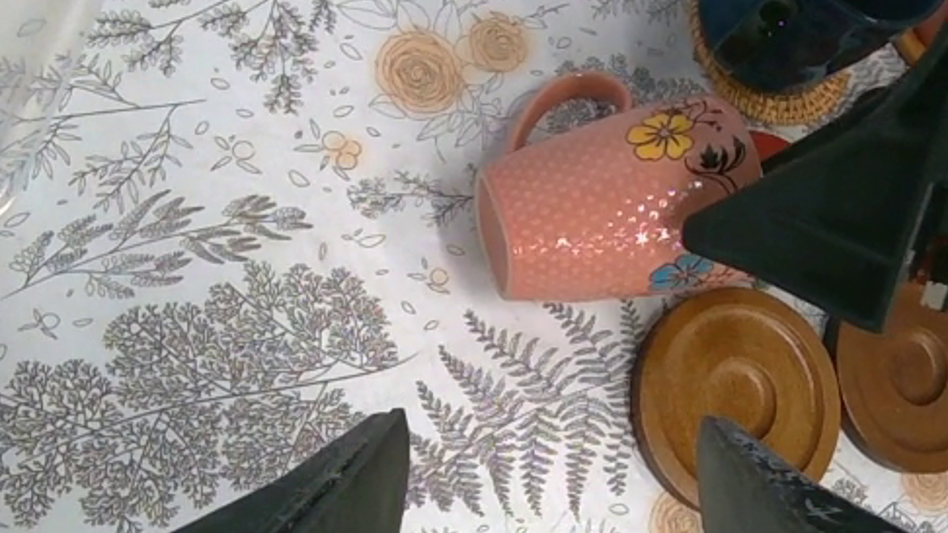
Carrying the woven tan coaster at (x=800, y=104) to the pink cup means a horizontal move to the left in the frame.
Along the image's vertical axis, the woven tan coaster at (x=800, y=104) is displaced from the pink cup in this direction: up.
